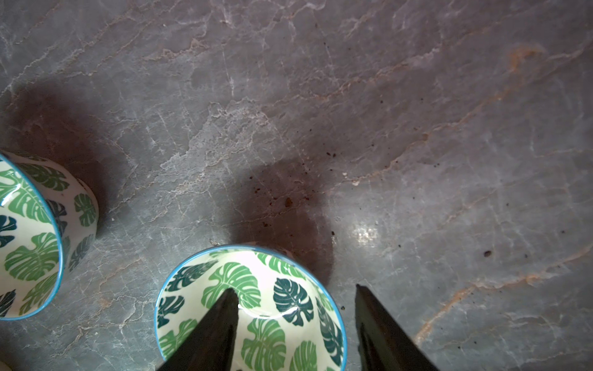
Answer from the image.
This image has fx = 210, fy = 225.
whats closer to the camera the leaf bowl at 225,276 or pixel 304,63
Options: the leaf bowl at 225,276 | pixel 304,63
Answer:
pixel 304,63
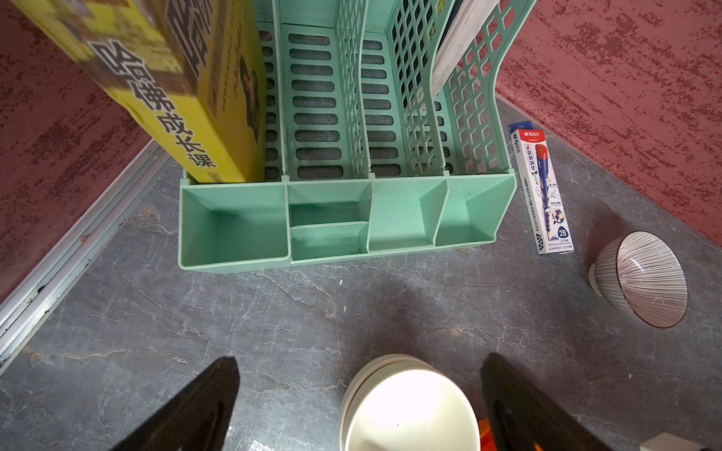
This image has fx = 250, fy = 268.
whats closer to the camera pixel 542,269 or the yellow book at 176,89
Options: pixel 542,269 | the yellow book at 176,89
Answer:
the yellow book at 176,89
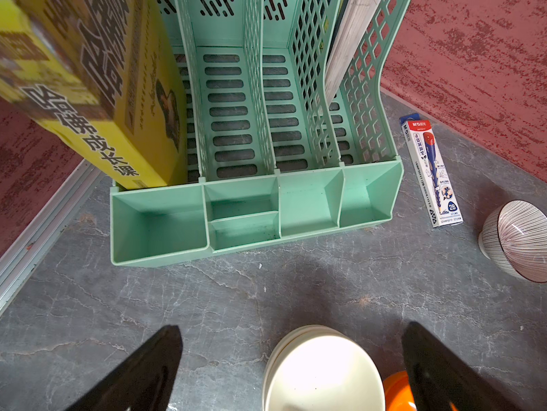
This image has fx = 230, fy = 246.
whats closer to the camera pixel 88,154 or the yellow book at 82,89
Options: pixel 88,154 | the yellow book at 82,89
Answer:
the yellow book at 82,89
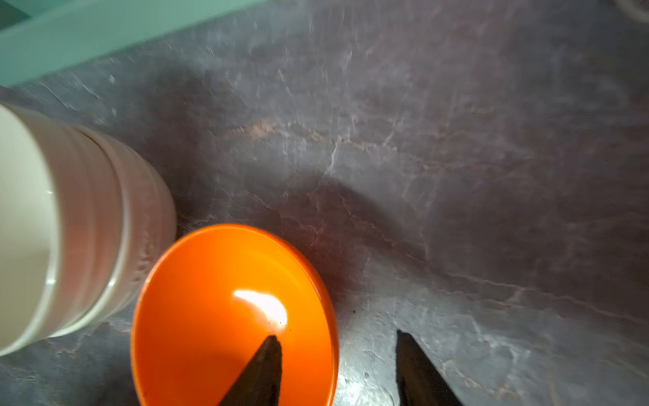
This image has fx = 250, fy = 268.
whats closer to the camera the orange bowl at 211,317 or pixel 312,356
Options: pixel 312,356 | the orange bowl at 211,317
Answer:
pixel 312,356
